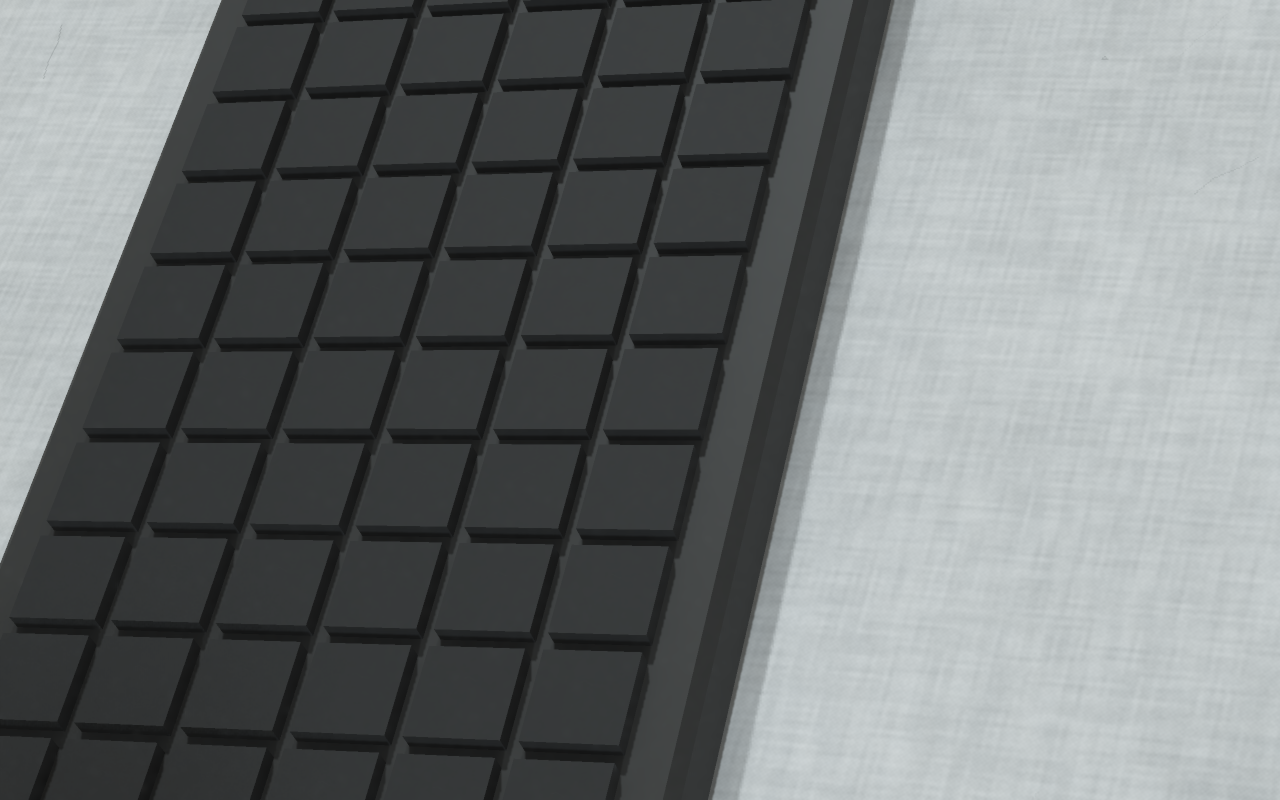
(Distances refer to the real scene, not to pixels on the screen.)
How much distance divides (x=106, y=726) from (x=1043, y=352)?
0.160 meters

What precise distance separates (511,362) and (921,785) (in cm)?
10.4

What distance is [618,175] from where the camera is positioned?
521 millimetres

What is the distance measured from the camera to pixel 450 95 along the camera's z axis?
1.789 feet

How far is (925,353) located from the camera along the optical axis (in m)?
0.501

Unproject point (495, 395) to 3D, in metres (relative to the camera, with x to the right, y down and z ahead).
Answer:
(-0.024, -0.001, 0.504)

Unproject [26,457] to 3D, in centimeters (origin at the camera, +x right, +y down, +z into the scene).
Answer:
(-10.9, 1.0, 54.7)

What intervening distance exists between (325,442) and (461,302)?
1.28 inches

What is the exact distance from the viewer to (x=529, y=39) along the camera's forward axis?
21.58 inches

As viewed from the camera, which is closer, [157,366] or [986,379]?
[986,379]

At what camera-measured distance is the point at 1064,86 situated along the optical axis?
1.728 feet

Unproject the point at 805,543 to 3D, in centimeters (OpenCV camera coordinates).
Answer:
(2.6, 2.3, 48.5)

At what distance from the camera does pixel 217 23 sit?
0.581m

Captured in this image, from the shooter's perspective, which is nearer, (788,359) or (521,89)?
(788,359)

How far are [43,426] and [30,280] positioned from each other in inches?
1.45

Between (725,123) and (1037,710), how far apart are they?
0.123 metres

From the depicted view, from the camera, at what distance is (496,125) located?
0.537 metres

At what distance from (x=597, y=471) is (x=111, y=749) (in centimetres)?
8.7

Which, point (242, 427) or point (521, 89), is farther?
point (521, 89)

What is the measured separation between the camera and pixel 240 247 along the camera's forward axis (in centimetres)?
54.1

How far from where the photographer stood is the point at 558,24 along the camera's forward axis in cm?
54.8
